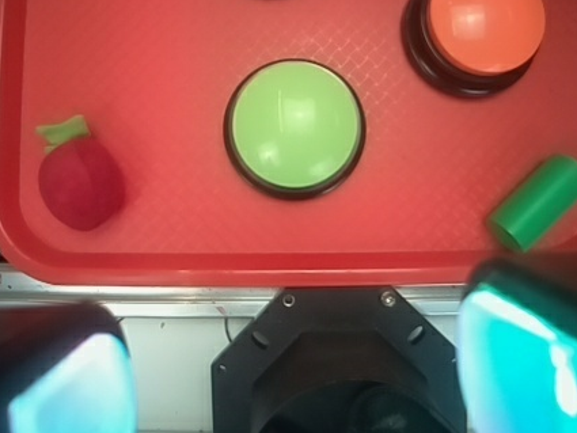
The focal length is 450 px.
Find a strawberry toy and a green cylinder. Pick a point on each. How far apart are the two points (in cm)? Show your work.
Strawberry toy: pixel (80, 179), depth: about 24.6 cm
Green cylinder: pixel (541, 201), depth: about 26.1 cm
Offset in the image plane: about 26.5 cm
Depth offset = 26.1 - 24.6 = 1.5 cm
Total distance = sqrt(offset in the image plane^2 + depth offset^2) = sqrt(26.5^2 + 1.5^2) = 26.5 cm
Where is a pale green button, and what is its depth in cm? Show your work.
Position in the image: (295, 126)
Edges: (294, 60), (294, 198)
Size in the image = 198 - 60 = 138 px
Actual size: about 8.1 cm
Depth = focal length * actual size / size in the image = 450 * 8.1 / 138 = 26.4 cm
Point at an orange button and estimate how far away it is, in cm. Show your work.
Position in the image: (474, 27)
Edges: (426, 19), (545, 19)
Size in the image = 545 - 426 = 119 px
Actual size: about 7.1 cm
Depth = focal length * actual size / size in the image = 450 * 7.1 / 119 = 26.8 cm
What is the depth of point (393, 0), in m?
0.292
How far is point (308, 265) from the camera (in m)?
0.270
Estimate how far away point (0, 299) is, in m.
0.280
